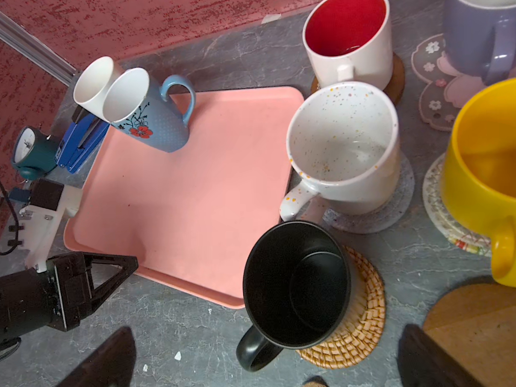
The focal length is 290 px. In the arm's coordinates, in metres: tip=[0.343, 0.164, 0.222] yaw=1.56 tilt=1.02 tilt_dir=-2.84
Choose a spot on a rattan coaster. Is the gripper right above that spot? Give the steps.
Rattan coaster: at (342, 352)
Spot straight below the gripper: (358, 341)
Offset right in the image ~ -0.015 m
Offset up in the image ~ -0.009 m
Image right, in the arm's axes = (cos(yaw), sin(yaw)) = (cos(1.56), sin(1.56)) = (0.011, 1.000)
Image up, in the arm's axes = (-sin(yaw), cos(yaw)) = (-1.000, 0.011)
Move = offset right * image right + offset up * image up = -0.015 * (0.011, 1.000) + (-0.009) * (-1.000, 0.011) = (0.009, -0.015) m
Goal = tip + move = (0.343, 0.164) + (0.009, -0.015) = (0.352, 0.149) m
Length of the move = sqrt(0.009**2 + (-0.015)**2) = 0.017 m
Lined up (within 0.02 m)? 0.017 < 0.02, so yes
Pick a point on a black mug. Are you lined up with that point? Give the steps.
Black mug: at (305, 295)
Spot straight below the gripper: (358, 341)
Offset right in the image ~ -0.043 m
Offset up in the image ~ 0.037 m
Image right, in the arm's axes = (cos(yaw), sin(yaw)) = (cos(1.56), sin(1.56)) = (0.011, 1.000)
Image up, in the arm's axes = (-sin(yaw), cos(yaw)) = (-1.000, 0.011)
Move = offset right * image right + offset up * image up = -0.043 * (0.011, 1.000) + 0.037 * (-1.000, 0.011) = (-0.037, -0.043) m
Goal = tip + move = (0.343, 0.164) + (-0.037, -0.043) = (0.306, 0.121) m
Length of the move = sqrt((-0.037)**2 + (-0.043)**2) = 0.057 m
Lined up (within 0.02 m)? 0.057 >= 0.02, so no
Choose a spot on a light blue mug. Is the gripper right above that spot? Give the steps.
Light blue mug: at (140, 110)
Spot straight below the gripper: (358, 341)
Offset right in the image ~ -0.214 m
Offset up in the image ~ 0.244 m
Image right, in the arm's axes = (cos(yaw), sin(yaw)) = (cos(1.56), sin(1.56)) = (0.011, 1.000)
Image up, in the arm's axes = (-sin(yaw), cos(yaw)) = (-1.000, 0.011)
Move = offset right * image right + offset up * image up = -0.214 * (0.011, 1.000) + 0.244 * (-1.000, 0.011) = (-0.246, -0.211) m
Goal = tip + move = (0.343, 0.164) + (-0.246, -0.211) = (0.097, -0.047) m
Length of the move = sqrt((-0.246)**2 + (-0.211)**2) = 0.324 m
Lined up (within 0.02 m)? 0.324 >= 0.02, so no
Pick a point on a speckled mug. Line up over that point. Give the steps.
Speckled mug: at (342, 133)
Spot straight below the gripper: (358, 341)
Offset right in the image ~ 0.017 m (measured in the arm's xy plane; from this camera angle, the point appears left of the landing spot)
Offset up in the image ~ 0.182 m
Image right, in the arm's axes = (cos(yaw), sin(yaw)) = (cos(1.56), sin(1.56)) = (0.011, 1.000)
Image up, in the arm's axes = (-sin(yaw), cos(yaw)) = (-1.000, 0.011)
Move = offset right * image right + offset up * image up = 0.017 * (0.011, 1.000) + 0.182 * (-1.000, 0.011) = (-0.182, 0.019) m
Goal = tip + move = (0.343, 0.164) + (-0.182, 0.019) = (0.161, 0.183) m
Length of the move = sqrt((-0.182)**2 + 0.019**2) = 0.183 m
Lined up already (within 0.02 m)? 0.183 >= 0.02, so no
